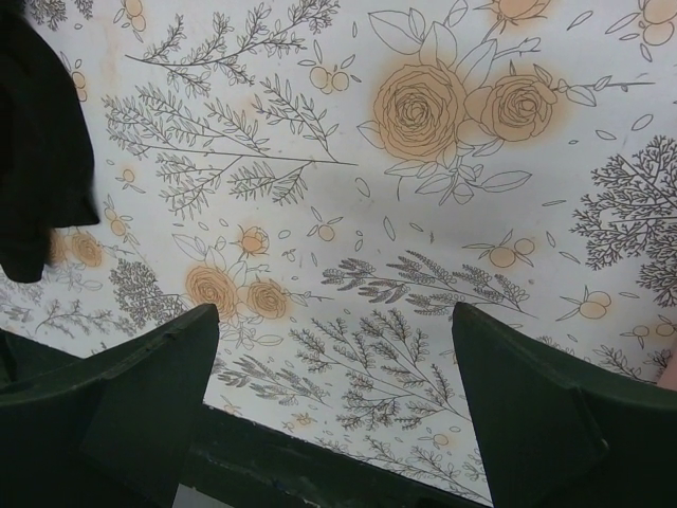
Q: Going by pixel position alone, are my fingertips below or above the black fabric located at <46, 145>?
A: below
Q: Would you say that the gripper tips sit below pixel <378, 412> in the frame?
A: no
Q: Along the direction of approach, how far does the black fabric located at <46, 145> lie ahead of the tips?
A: 12.6 cm
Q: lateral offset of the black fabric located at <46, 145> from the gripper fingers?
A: 17.3 cm to the left
